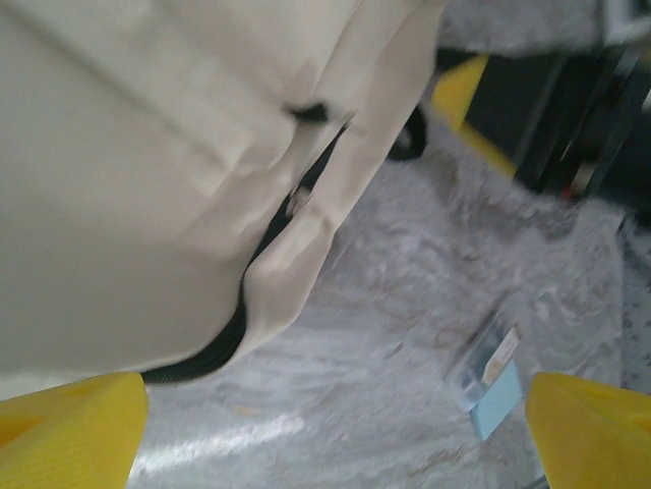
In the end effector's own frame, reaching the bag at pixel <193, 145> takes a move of 2.9 inches to the left, 1.2 inches up and 5.4 inches forward.
